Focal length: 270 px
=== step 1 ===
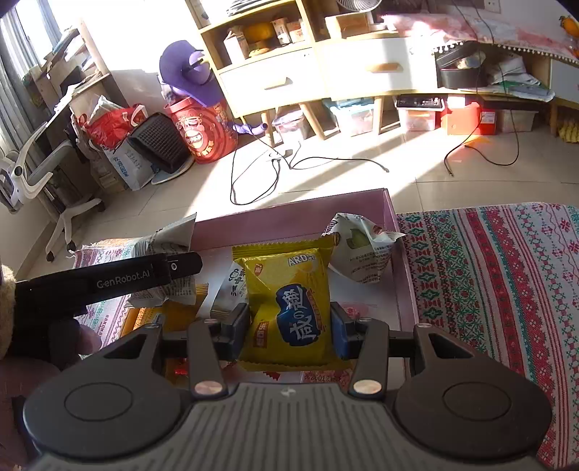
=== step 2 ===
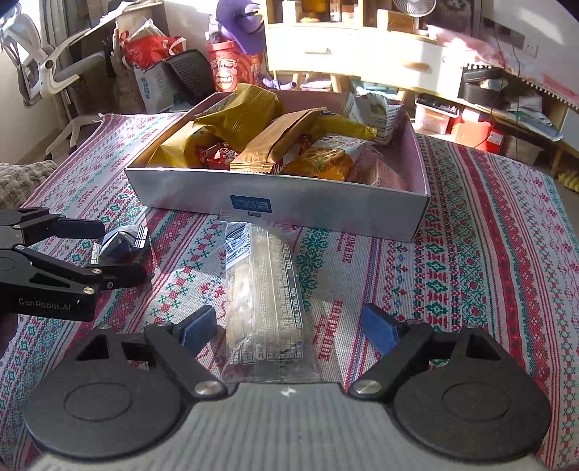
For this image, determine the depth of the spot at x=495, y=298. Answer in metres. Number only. 0.152
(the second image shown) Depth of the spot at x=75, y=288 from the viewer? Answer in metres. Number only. 0.112
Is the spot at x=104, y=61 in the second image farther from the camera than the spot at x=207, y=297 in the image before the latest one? yes
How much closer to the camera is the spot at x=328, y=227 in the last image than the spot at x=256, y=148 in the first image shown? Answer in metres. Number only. 0.938
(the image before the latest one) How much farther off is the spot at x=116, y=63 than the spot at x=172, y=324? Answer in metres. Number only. 0.814
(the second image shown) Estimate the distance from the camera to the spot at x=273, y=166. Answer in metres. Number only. 0.178
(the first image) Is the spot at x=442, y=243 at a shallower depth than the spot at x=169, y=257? no
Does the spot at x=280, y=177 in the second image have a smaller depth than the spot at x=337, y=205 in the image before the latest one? yes
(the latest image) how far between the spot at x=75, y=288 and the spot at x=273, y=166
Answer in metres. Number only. 0.147
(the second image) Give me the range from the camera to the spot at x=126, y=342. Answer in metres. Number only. 0.074
